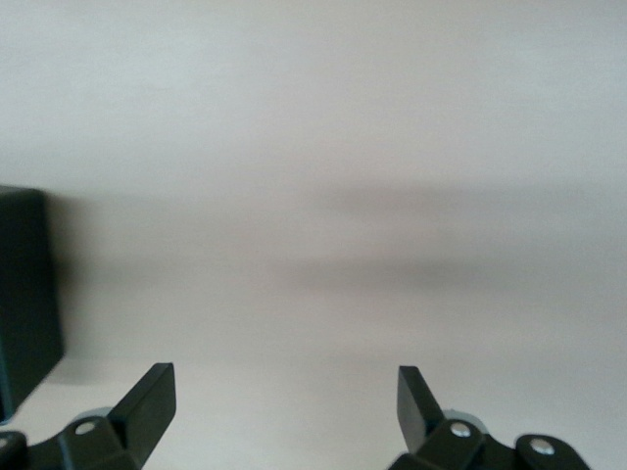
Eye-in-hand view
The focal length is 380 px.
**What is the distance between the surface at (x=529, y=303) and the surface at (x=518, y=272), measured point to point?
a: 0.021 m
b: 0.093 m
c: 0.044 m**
c: 0.044 m

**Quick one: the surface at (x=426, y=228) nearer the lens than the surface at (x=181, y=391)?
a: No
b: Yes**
b: Yes

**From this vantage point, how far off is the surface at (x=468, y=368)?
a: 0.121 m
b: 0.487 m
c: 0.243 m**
b: 0.487 m

